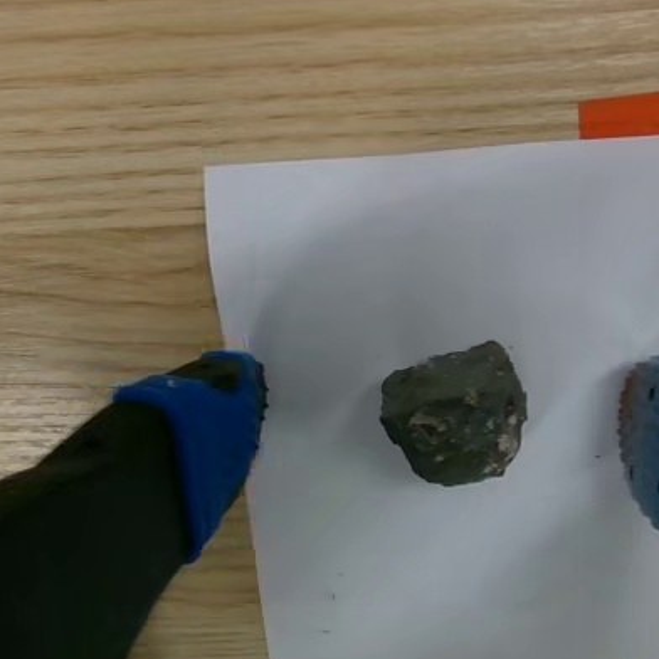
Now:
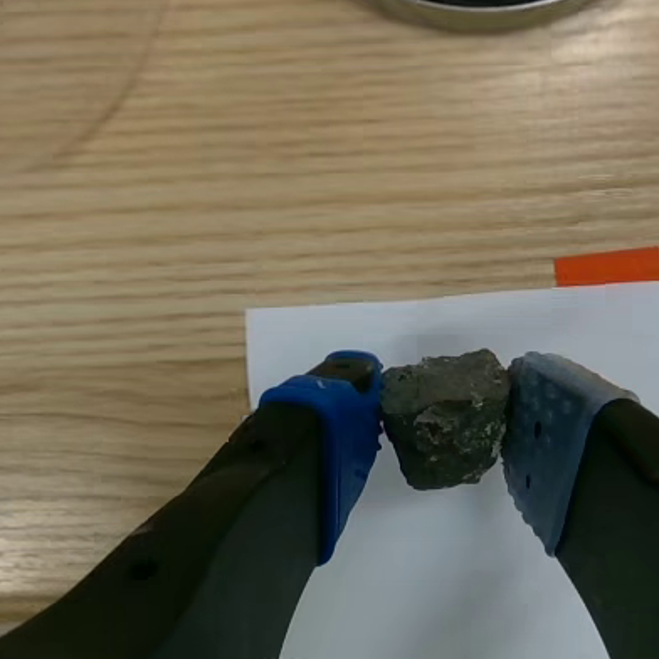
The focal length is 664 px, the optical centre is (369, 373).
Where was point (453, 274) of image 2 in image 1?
[453, 122]
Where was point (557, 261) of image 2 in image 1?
[581, 105]
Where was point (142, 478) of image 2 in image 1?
[98, 363]
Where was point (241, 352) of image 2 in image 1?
[200, 218]
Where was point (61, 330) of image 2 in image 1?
out of view
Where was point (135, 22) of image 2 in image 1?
out of view
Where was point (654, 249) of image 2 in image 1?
out of view
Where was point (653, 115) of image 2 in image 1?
out of view
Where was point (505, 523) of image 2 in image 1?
hidden
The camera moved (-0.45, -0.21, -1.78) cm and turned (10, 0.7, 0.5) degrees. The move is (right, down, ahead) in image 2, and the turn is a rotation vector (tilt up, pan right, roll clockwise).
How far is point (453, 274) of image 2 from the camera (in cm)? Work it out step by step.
In image 1: (453, 122)
Lens distortion: small
Corrected for the turn = (453, 122) rotated by (-10, -0.7, -0.5) degrees = (439, 247)
Parallax in y = 247 - 274 = -27 px
Pixels from centre = 247 - 373 = -126 px
Depth = (focal length * move down - pixels from centre * move ahead) / parallax = (664 * (-0.21) - (-126) * (-1.78)) / (-27) = (-139.44 - 224.28) / (-27) = -363.72 / (-27) = 13.5 cm
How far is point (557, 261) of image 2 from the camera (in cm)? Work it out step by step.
In image 1: (581, 105)
Lens distortion: small
Corrected for the turn = (581, 105) rotated by (-10, -0.7, -0.5) degrees = (560, 231)
Parallax in y = 231 - 261 = -30 px
Pixels from centre = 231 - 373 = -142 px
Depth = (focal length * move down - pixels from centre * move ahead) / parallax = (664 * (-0.21) - (-142) * (-1.78)) / (-30) = (-139.44 - 252.76) / (-30) = -392.2 / (-30) = 13.1 cm
